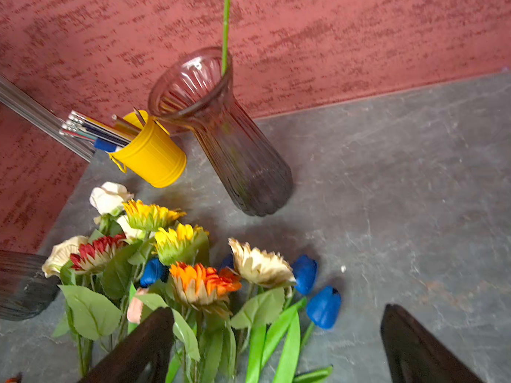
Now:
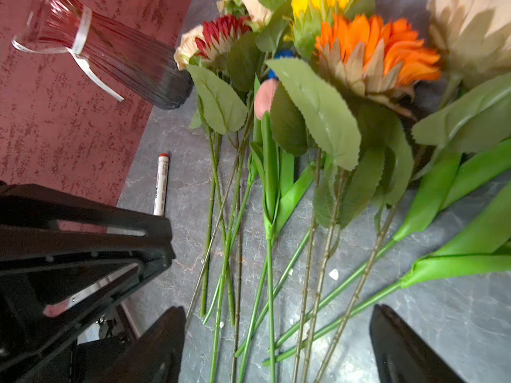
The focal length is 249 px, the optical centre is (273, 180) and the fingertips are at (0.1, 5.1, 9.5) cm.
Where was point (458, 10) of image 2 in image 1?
[239, 255]
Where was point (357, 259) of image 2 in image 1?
out of view
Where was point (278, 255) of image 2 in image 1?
out of view
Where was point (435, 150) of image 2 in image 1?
[247, 330]
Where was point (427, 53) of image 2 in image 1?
[227, 282]
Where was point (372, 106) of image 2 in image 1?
[206, 312]
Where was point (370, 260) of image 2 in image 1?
out of view
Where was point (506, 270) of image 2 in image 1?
out of view
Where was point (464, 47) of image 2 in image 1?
[245, 273]
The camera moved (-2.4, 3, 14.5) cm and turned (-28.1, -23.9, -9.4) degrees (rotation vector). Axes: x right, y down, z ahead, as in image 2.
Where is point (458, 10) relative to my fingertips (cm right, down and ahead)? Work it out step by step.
Same point in image 1: (239, 255)
Lens distortion: small, but non-square pixels can throw off triangulation
Depth ~ 14.3 cm
Right of the camera ~ 10.6 cm
Down from the camera ~ -9.1 cm
Offset = (right, down, depth) - fingertips = (10.6, -9.1, 14.3) - (0.1, 5.1, 9.5) = (10.5, -14.2, 4.8) cm
Between the fingers? no
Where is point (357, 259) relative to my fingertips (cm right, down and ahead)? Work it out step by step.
Same point in image 1: out of view, so can't triangulate
Depth ~ 21.9 cm
Right of the camera ~ 7.3 cm
Down from the camera ~ 6.5 cm
Offset = (right, down, depth) - fingertips = (7.3, 6.5, 21.9) - (0.1, 5.1, 9.5) = (7.2, 1.4, 12.4) cm
Between the fingers? no
